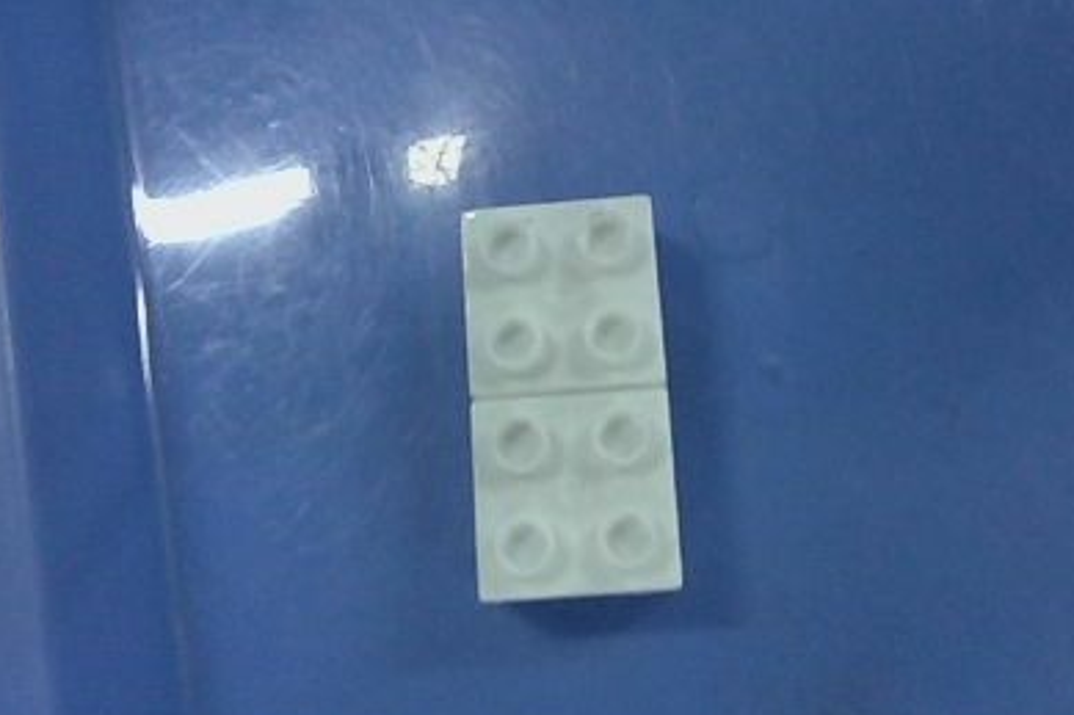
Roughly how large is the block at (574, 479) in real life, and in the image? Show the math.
Real size ≈ 3.1 cm
Edges: (569, 395), (581, 593)
Size in pixels = √((581 - 569)² + (593 - 395)²) = 198 px
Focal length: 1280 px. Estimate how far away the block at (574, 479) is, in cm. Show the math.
Depth = focal length · real size / size in pixels = 1280 · 3.1 / 198 = 20.0 cm
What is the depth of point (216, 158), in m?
0.238
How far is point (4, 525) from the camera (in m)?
0.196
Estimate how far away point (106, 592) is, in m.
0.208
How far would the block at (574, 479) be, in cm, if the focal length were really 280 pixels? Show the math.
Depth = focal length · real size / size in pixels = 280 · 3.1 / 198 = 4.4 cm
